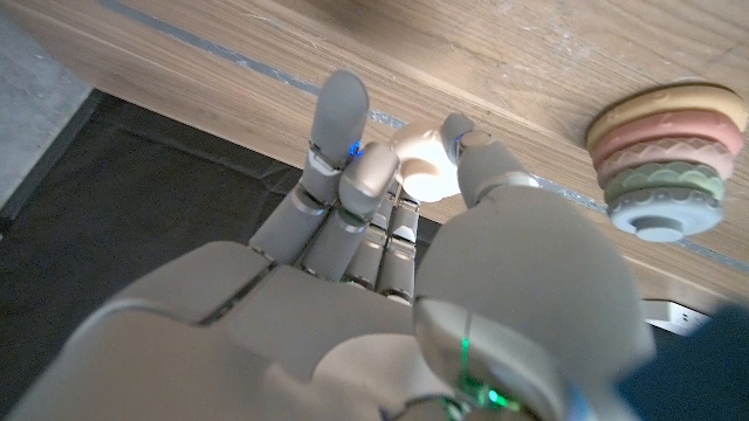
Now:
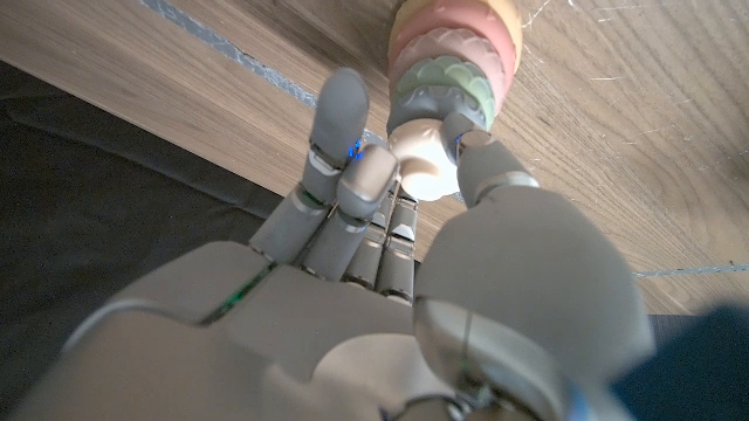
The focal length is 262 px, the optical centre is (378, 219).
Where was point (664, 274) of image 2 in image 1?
out of view
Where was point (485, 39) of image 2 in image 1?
[713, 139]
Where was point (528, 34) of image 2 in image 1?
out of view
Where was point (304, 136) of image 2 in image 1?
hidden
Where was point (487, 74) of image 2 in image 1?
[716, 167]
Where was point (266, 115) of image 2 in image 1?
hidden
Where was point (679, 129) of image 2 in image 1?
out of view
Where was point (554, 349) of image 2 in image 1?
on the gripper
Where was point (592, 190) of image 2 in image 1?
out of view
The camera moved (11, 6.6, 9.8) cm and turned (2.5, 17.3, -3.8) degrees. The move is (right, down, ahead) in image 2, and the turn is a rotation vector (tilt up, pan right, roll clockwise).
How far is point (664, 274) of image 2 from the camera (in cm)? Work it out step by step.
In image 1: out of view, so can't triangulate
Depth ≈ 39.3 cm
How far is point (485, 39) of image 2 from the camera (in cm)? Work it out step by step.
In image 1: (713, 139)
Lens distortion: small, but non-square pixels can throw off triangulation
Depth ≈ 14.8 cm
